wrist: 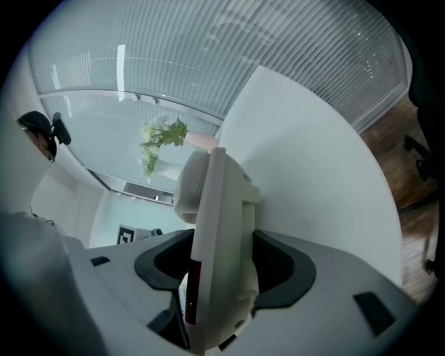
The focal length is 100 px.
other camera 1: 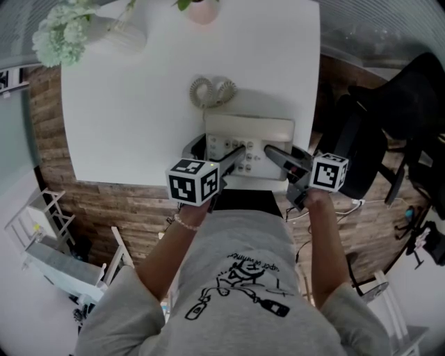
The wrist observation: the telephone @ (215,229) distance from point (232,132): 280 millimeters
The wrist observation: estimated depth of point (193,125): 472 millimeters
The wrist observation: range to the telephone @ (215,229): 70 millimeters
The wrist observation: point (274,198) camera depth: 108 millimeters
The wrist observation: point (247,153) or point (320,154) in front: Point (320,154)
